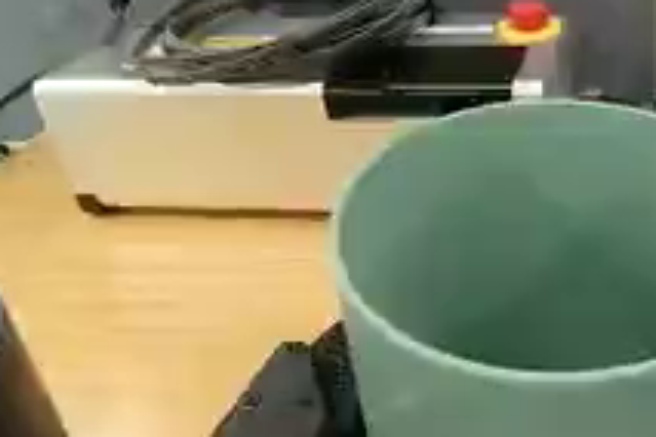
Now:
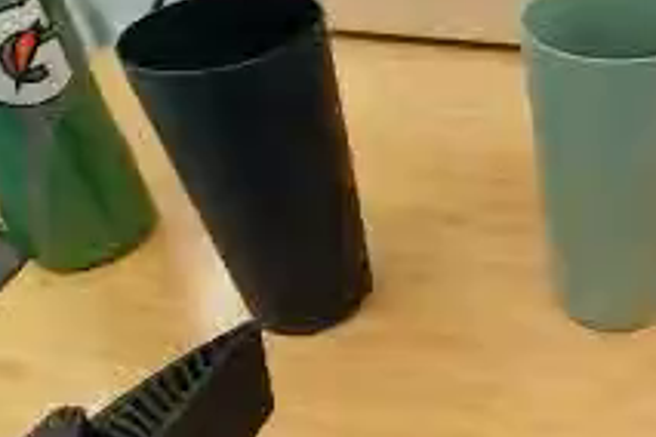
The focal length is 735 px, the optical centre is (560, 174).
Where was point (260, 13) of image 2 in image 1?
out of view
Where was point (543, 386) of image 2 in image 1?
out of view
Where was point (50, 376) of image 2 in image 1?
out of view
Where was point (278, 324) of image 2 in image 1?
out of view
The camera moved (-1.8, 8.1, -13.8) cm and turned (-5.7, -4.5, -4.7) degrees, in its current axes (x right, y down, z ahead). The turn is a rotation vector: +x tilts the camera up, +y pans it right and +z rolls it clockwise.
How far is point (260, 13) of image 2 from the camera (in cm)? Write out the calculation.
In image 1: out of view, so can't triangulate
Estimated depth ≈ 35.0 cm
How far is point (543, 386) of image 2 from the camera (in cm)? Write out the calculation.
In image 1: out of view, so can't triangulate
Estimated depth ≈ 35.4 cm
